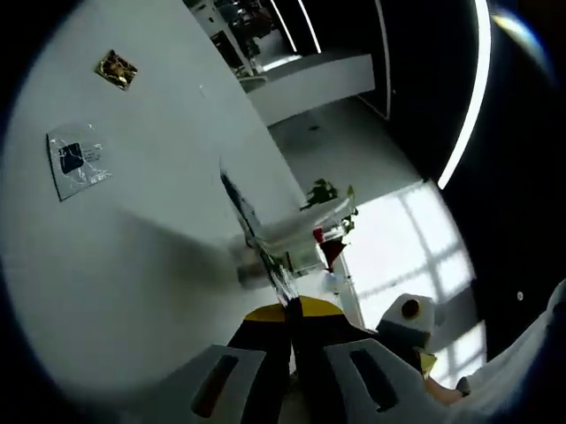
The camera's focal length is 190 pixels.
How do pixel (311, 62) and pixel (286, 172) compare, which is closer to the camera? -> Pixel (286, 172).
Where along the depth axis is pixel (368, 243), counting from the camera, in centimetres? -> 232.3 cm.
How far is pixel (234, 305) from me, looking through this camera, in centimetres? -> 21.8 cm.
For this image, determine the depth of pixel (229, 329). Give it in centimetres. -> 18.6 cm.
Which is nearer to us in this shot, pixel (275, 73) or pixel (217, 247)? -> Pixel (217, 247).
